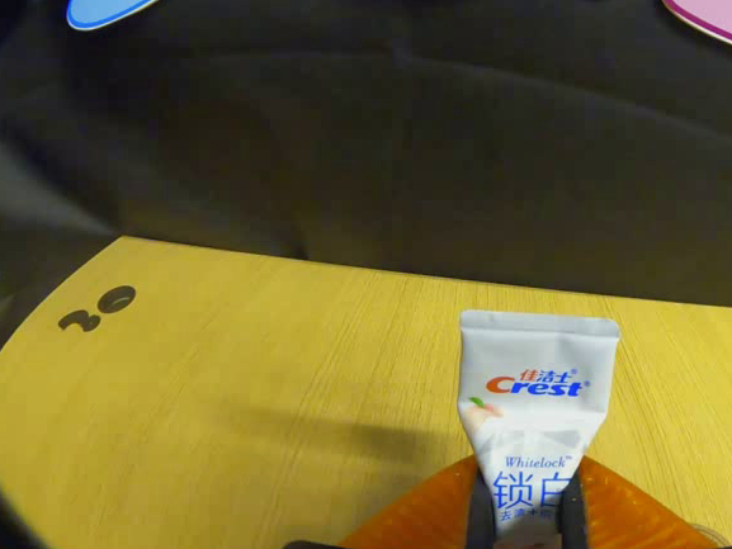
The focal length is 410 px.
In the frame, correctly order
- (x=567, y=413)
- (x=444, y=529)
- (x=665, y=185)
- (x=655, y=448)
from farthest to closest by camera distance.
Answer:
(x=665, y=185)
(x=655, y=448)
(x=567, y=413)
(x=444, y=529)

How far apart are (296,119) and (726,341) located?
495mm

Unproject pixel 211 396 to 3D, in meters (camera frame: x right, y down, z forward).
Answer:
(-0.138, 0.107, 0.310)

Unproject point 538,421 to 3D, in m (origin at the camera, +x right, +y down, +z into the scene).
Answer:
(0.053, 0.056, 0.116)

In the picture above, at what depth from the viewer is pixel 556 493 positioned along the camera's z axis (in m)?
0.104

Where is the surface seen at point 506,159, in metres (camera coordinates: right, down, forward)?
(0.108, -0.108, 0.303)

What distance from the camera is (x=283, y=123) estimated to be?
336 millimetres

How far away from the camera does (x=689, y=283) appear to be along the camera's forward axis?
0.331 metres

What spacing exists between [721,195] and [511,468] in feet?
1.098

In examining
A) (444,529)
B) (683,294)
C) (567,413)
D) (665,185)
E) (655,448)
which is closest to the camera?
(444,529)

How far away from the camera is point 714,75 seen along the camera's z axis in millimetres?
184

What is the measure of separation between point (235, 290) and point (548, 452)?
390 mm

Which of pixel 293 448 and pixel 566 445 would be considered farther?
pixel 293 448

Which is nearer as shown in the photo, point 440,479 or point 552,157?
point 440,479

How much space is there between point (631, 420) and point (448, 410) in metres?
0.143

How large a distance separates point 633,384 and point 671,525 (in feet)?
0.828

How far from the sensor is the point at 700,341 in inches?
11.84

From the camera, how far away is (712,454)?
190 millimetres

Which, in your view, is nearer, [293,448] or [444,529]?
[444,529]

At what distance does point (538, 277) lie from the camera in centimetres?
38.8

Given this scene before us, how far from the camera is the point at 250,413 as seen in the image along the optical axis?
293 mm

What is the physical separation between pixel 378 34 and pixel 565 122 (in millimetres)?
164

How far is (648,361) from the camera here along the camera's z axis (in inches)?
11.48
